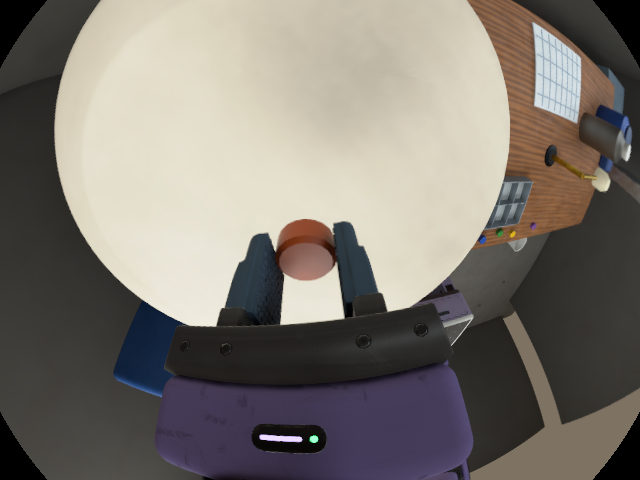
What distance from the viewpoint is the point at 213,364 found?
0.06m

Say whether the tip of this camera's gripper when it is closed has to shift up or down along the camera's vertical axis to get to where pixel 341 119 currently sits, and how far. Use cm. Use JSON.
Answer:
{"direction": "up", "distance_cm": 11.4}

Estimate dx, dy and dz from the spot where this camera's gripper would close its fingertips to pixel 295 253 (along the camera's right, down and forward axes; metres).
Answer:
(-0.005, 0.000, -0.012)

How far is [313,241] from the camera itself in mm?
115

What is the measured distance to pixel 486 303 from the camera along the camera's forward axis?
253.1 cm

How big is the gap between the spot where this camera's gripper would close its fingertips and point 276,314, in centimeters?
4.1

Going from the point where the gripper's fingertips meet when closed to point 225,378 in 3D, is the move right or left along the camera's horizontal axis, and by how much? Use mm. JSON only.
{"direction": "left", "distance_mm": 20}

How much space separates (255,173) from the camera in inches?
7.95

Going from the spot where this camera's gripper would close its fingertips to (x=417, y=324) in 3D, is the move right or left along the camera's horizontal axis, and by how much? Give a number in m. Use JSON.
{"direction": "right", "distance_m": 0.038}

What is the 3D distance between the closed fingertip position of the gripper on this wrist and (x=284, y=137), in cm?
11.5

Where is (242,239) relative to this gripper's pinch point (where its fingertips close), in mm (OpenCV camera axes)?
(-85, -8, 121)

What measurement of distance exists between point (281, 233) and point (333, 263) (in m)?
0.04

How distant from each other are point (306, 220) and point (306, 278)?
35 millimetres

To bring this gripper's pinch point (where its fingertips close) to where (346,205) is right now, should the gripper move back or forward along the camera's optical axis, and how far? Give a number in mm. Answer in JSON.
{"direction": "forward", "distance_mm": 99}

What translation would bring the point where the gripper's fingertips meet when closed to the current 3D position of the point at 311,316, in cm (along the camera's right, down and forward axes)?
(-0.6, 12.6, 23.4)

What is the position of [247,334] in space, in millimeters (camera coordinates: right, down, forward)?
(-24, 31, 64)

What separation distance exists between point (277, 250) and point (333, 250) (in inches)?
1.23

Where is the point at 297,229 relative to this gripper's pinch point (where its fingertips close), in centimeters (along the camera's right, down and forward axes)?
(-0.4, -1.3, -1.1)

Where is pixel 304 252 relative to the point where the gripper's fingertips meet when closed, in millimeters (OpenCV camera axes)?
(0, -1, -13)

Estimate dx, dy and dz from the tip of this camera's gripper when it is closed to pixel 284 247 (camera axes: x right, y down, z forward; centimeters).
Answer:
(-1.1, -0.3, -1.4)
